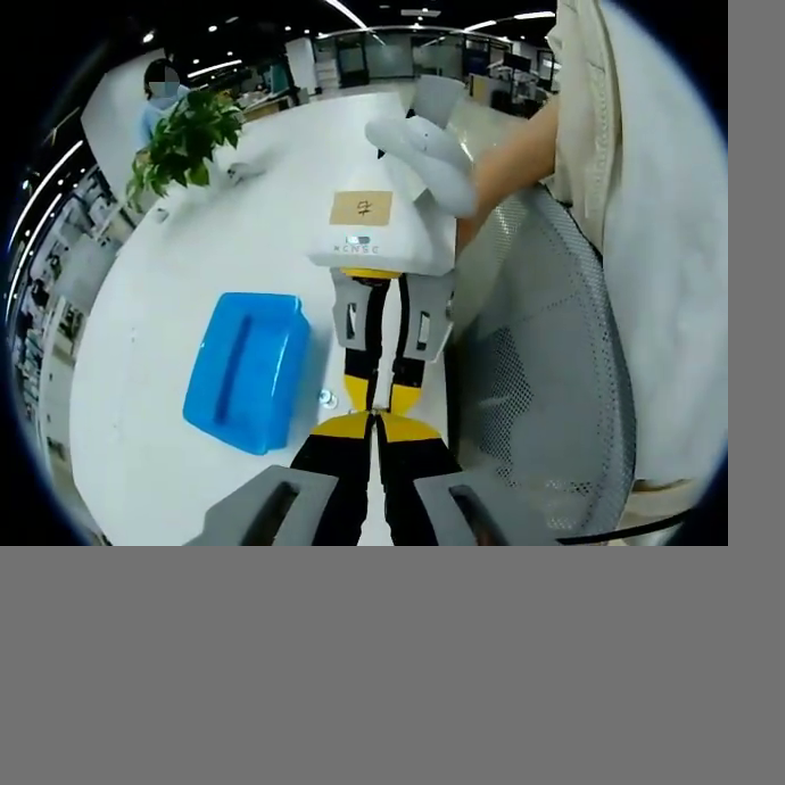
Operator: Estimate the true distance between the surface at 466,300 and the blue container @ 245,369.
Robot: 29.8 cm
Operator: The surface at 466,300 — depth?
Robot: 29.9 cm
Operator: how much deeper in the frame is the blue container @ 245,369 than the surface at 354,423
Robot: 16.3 cm
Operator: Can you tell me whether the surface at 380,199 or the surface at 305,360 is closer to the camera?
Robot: the surface at 380,199
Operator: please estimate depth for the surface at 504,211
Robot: 24.1 cm
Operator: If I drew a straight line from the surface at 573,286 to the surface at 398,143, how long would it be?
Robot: 19.0 cm
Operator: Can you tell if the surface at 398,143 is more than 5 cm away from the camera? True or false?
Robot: true
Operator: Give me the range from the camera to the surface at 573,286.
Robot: 15.8 cm
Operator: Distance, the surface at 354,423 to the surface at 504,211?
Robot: 26.8 cm
